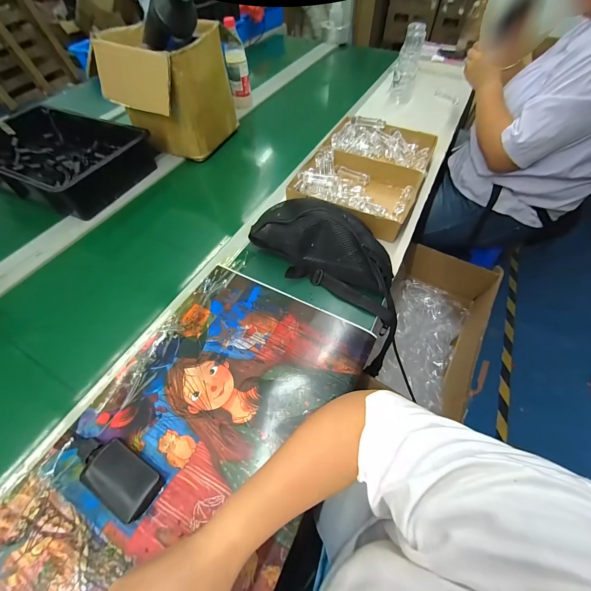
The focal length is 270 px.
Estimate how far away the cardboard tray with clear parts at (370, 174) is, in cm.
67.4
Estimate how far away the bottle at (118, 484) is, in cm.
34.2
